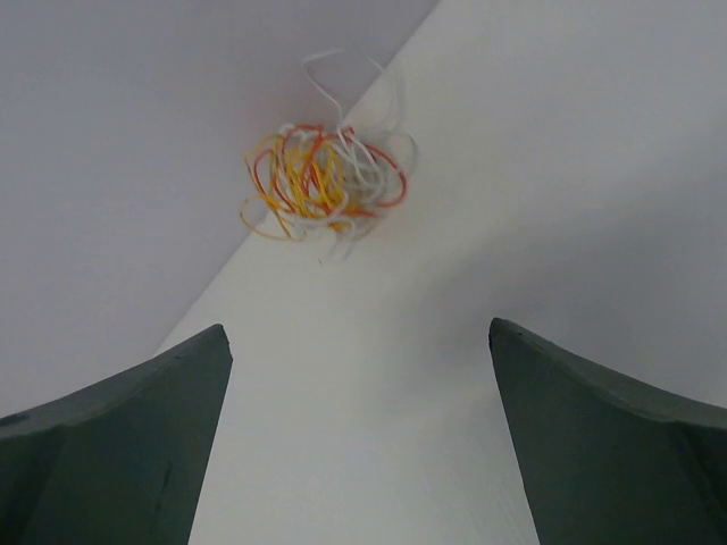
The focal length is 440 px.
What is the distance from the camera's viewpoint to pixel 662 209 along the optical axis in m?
0.17

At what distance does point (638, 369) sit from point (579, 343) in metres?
0.02

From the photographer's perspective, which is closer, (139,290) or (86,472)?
(86,472)

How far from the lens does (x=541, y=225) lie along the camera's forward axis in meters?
0.20

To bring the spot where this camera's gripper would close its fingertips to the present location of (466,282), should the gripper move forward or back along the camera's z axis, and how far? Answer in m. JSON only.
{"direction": "forward", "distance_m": 0.073}

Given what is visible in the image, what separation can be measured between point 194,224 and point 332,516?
222 millimetres

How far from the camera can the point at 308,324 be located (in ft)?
0.99

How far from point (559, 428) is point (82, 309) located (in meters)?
0.39

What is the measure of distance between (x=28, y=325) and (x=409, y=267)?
1.046 feet

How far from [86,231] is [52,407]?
0.831 feet

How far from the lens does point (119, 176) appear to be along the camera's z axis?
0.27m

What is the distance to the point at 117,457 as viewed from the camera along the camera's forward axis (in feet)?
0.26

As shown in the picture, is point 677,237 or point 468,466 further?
point 468,466

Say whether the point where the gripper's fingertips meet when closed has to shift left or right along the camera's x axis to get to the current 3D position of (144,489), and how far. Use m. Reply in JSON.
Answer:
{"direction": "left", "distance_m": 0.044}

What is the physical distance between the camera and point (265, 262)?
34.1cm

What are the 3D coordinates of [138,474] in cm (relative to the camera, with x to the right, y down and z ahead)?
(-4.5, 3.9, 8.7)

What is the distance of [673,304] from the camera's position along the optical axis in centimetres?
16.4

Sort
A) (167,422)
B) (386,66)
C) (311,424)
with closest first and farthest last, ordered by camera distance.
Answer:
(167,422), (386,66), (311,424)

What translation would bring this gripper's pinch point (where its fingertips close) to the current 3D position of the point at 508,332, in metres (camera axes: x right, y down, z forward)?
(0.045, -0.001, -0.016)

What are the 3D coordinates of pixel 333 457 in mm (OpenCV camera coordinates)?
(-20, 112, 277)

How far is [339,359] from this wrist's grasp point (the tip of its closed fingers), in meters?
0.14

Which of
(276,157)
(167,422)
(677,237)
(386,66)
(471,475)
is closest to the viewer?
(167,422)

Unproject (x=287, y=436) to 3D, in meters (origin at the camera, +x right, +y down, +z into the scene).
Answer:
(-0.054, 0.110, 0.308)

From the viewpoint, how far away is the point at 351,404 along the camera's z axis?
27.0 centimetres

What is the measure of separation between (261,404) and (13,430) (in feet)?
0.91

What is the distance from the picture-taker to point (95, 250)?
312 mm

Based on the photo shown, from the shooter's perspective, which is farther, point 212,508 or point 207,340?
point 212,508
